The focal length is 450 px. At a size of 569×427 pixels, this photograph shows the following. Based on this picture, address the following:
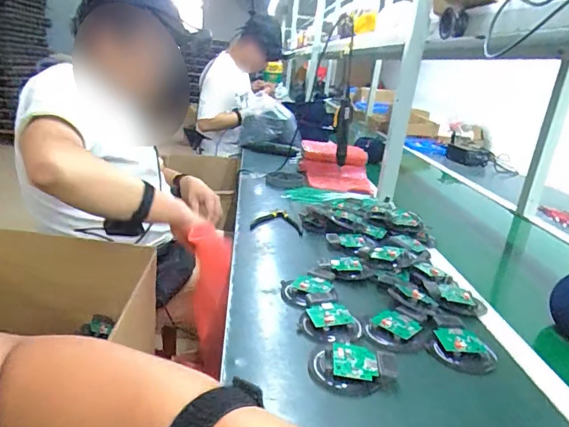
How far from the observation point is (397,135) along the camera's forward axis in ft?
4.010

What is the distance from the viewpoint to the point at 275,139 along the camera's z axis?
1771mm

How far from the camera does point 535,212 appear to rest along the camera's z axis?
1.298m

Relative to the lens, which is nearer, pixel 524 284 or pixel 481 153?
pixel 524 284

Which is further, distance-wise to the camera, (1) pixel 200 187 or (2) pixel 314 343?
(1) pixel 200 187

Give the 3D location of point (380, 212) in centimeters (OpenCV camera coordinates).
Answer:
(22.1, -0.2, 102.6)

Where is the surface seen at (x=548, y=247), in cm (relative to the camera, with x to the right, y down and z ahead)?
(73.8, 9.6, 124.8)

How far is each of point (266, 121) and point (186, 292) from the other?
918mm

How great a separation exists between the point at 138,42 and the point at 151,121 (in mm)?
945

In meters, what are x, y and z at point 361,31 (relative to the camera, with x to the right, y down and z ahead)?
(0.299, -0.708, 1.733)

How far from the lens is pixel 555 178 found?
166.6 cm

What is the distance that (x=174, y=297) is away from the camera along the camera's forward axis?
1.062 meters

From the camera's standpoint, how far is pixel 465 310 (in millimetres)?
718

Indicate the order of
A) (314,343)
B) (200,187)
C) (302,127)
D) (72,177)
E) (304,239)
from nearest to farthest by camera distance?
(314,343)
(72,177)
(304,239)
(200,187)
(302,127)

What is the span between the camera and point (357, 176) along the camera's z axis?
1.463m

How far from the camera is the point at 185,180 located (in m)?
1.274

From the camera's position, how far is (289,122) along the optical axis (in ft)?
5.700

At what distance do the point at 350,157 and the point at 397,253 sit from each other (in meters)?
0.680

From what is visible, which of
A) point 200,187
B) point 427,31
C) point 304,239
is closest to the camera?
point 304,239

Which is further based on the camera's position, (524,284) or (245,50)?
(245,50)

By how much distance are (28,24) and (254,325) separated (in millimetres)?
2175

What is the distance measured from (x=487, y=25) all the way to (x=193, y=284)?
2.692ft

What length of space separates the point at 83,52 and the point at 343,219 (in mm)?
882
